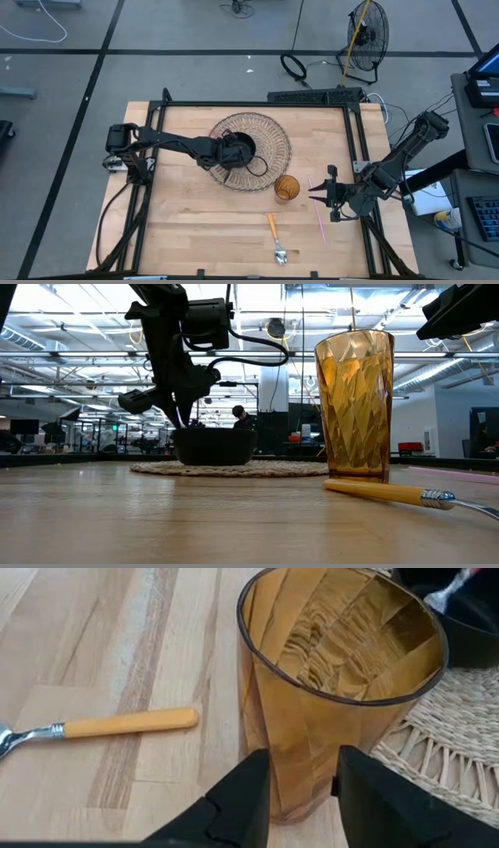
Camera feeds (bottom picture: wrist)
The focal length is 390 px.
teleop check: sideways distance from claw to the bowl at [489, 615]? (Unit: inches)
Right by 9.4 inches

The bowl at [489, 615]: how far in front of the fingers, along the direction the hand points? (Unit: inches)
Roughly 13.1 inches

